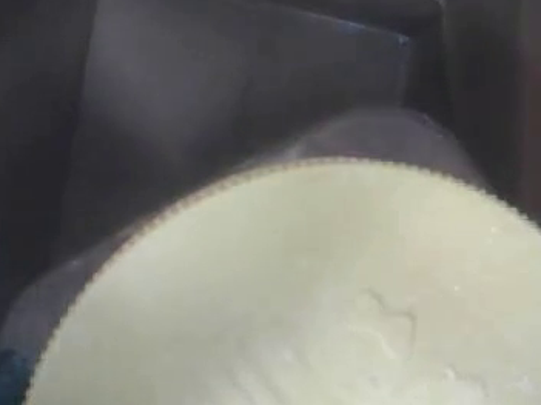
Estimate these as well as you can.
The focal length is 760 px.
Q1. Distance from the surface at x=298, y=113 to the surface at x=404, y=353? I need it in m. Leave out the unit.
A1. 0.206

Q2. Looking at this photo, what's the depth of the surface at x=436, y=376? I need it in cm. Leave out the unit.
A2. 9.9

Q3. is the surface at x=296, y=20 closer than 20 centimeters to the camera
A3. no

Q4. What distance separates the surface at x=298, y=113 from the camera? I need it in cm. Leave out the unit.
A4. 29.7

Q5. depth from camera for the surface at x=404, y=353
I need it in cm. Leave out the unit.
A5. 9.9

